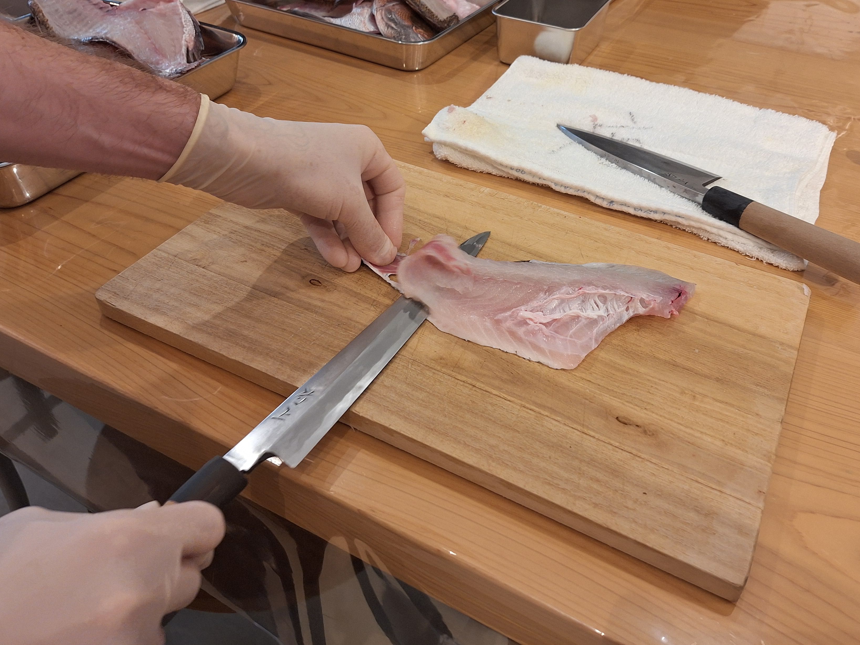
the raw fish fillet @ (532, 299) depth (from camera) ... 49 cm
Euclidean distance the raw fish fillet @ (532, 299) to the white latex glove @ (300, 179) ... 16 cm
depth order the white cloth towel under knife @ (649, 124) vs the white latex glove @ (300, 179) - farther ... The white cloth towel under knife
the rectangular metal pan @ (349, 38) depth (from camera) ... 76 cm
sensor-to-surface at (746, 155) distance ... 63 cm
camera-to-surface at (355, 290) distance ... 50 cm
depth of the surface at (71, 149) ... 44 cm
camera depth of the surface at (225, 159) ... 47 cm
